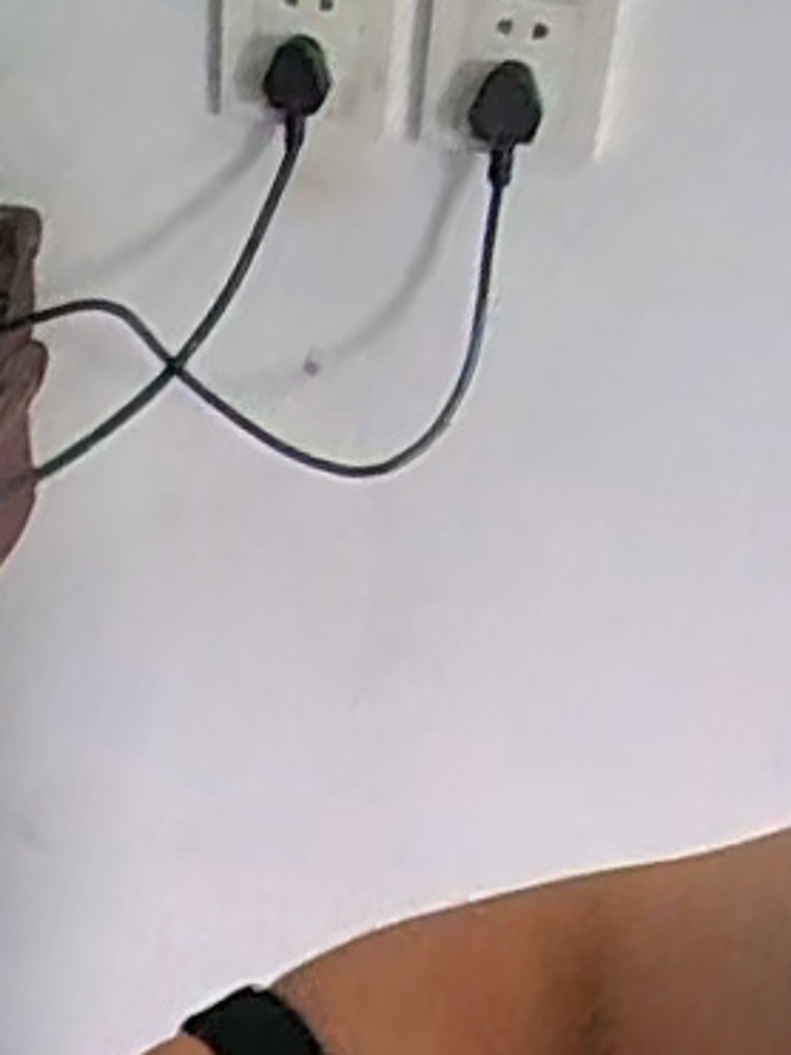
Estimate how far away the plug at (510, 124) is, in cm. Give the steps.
Opposite edges: (536, 81), (488, 178)
Real size ~ 5.3 cm
Apparent size = sqrt((536 - 488)**2 + (178 - 81)**2) = 108 px
Focal length ~ 1620 px
Depth = focal length * real size / apparent size = 1620 * 5.3 / 108 = 79.5 cm
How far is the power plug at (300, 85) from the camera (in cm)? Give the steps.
Opposite edges: (324, 52), (284, 140)
Real size ~ 5.0 cm
Apparent size = sqrt((324 - 284)**2 + (140 - 52)**2) = 97 px
Depth = focal length * real size / apparent size = 1620 * 5.0 / 97 = 83.5 cm
